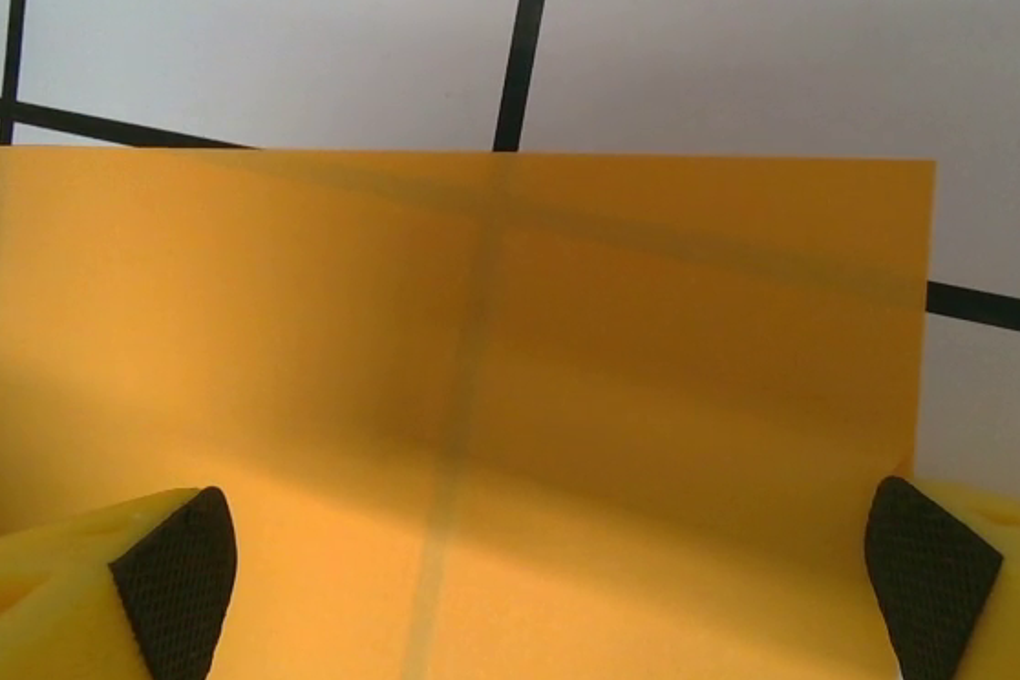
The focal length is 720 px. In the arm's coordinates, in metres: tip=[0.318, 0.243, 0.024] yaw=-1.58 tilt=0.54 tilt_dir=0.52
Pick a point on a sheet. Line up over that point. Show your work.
Sheet: at (498, 359)
Going straight down, the gripper lands at: (575, 489)
Offset right in the picture ≈ -0.011 m
Offset up in the picture ≈ 0.019 m
Picture right, in the arm's axes = (cos(yaw), sin(yaw)) = (cos(-1.58), sin(-1.58)) = (-0.009, -1.000)
Picture up, in the arm's axes = (-sin(yaw), cos(yaw)) = (1.000, -0.009)
Move = offset right * picture right + offset up * picture up = -0.011 * (-0.009, -1.000) + 0.019 * (1.000, -0.009) = (0.019, 0.011) m
New position = tip + move = (0.318, 0.243) + (0.019, 0.011) = (0.337, 0.254) m
Distance to move = sqrt(0.019^2 + 0.011^2) = 0.022 m
Lined up before the move (within 0.02 m)? 0.022 >= 0.02, so no
